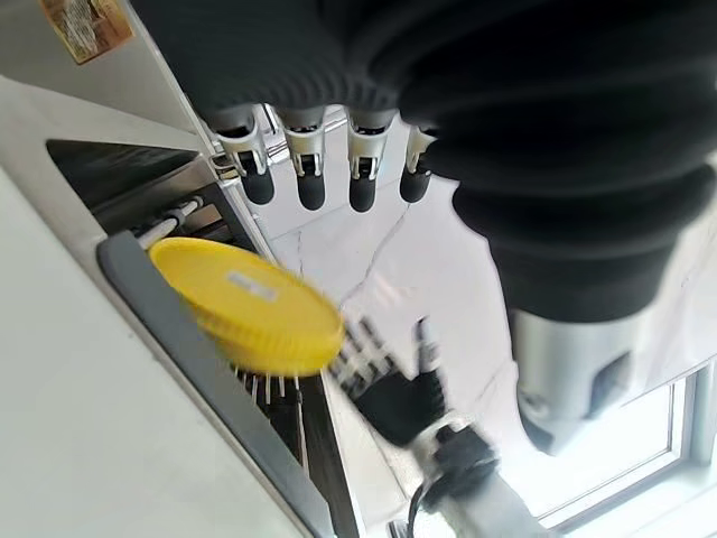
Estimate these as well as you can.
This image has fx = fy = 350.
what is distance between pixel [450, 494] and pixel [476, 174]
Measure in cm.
26.4
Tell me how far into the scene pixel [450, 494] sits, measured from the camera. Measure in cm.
27.4
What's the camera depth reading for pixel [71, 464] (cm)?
9.3
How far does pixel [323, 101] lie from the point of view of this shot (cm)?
11.7
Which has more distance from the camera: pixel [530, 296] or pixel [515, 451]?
pixel [515, 451]
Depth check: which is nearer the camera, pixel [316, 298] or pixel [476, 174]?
pixel [476, 174]
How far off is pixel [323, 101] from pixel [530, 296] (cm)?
10.2
